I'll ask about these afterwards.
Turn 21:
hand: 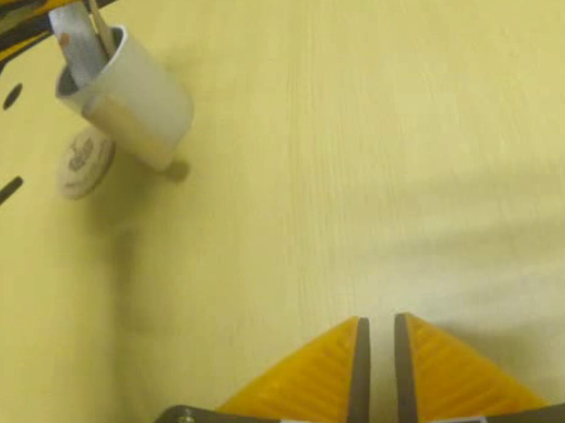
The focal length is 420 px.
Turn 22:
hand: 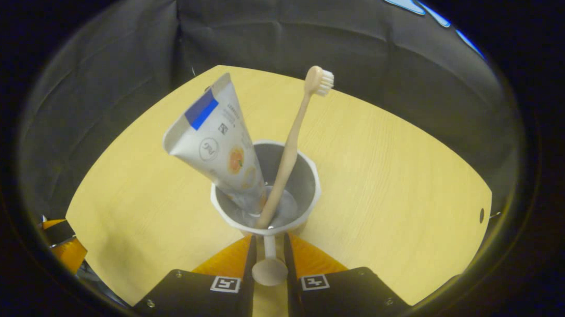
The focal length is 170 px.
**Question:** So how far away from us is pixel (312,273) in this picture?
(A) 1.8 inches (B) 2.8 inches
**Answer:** (B) 2.8 inches

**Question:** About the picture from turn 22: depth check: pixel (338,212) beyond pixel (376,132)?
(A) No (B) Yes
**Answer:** (A) No

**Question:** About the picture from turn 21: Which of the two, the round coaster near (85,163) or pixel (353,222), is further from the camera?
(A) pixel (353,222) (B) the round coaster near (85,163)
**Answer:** (B) the round coaster near (85,163)

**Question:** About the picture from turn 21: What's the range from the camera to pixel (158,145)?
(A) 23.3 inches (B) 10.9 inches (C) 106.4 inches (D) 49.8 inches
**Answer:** (B) 10.9 inches

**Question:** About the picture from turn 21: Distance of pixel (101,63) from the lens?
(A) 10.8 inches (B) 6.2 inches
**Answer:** (A) 10.8 inches

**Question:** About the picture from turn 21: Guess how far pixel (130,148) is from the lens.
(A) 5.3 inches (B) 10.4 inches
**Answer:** (B) 10.4 inches

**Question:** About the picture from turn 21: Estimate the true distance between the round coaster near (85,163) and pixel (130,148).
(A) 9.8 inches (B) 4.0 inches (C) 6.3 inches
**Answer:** (C) 6.3 inches

